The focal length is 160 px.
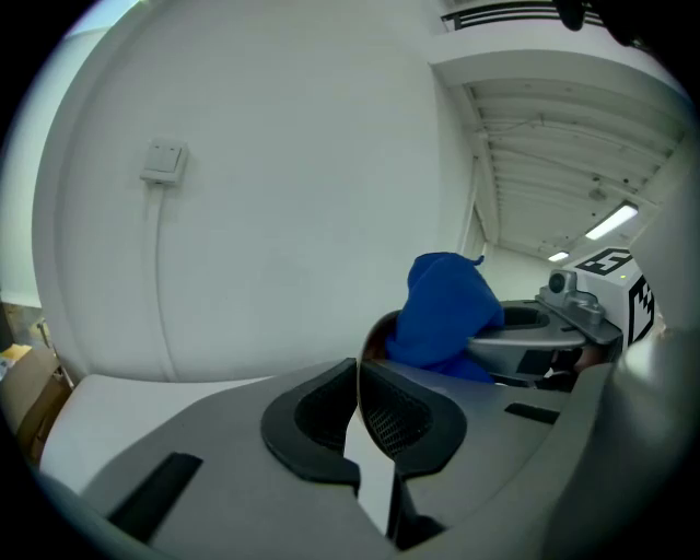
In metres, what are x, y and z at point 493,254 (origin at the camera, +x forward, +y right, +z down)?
(3.869, 4.012, -0.702)

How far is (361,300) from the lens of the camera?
0.708 meters

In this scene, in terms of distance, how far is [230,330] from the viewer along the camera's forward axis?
0.381 m

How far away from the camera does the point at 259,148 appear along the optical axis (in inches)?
11.68

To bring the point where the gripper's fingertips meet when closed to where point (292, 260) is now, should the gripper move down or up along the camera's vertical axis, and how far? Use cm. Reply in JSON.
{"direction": "up", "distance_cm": 10.4}

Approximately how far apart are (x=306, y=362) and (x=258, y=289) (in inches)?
14.49

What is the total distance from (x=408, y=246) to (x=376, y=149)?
0.494 metres

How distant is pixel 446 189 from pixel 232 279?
4.273 ft

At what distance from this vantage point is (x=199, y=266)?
11.70 inches

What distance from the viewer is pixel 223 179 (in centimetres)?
27.6

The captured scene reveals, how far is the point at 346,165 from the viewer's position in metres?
0.458

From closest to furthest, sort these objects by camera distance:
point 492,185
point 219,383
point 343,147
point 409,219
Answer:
point 219,383, point 343,147, point 409,219, point 492,185

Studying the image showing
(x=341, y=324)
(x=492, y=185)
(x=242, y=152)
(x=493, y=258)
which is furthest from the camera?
(x=493, y=258)

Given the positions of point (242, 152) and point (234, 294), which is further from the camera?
point (234, 294)

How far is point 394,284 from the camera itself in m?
0.856

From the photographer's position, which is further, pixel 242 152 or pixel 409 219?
pixel 409 219

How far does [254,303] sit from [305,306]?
0.165 meters

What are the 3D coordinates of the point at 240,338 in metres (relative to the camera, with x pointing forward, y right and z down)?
(0.405, -0.325, 0.172)

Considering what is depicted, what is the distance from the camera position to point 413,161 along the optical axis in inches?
25.93

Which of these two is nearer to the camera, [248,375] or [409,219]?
[248,375]

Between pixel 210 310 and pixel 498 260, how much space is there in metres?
5.630

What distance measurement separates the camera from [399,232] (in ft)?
2.454

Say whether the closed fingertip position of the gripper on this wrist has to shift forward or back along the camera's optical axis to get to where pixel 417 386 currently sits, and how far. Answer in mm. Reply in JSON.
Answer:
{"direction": "back", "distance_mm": 43}

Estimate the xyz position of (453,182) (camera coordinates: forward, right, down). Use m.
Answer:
(1.037, 0.757, -0.735)

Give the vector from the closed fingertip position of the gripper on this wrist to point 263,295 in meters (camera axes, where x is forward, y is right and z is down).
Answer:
(0.313, -0.258, -0.006)

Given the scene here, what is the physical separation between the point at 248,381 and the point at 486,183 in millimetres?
2829

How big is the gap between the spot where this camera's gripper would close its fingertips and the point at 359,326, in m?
0.673
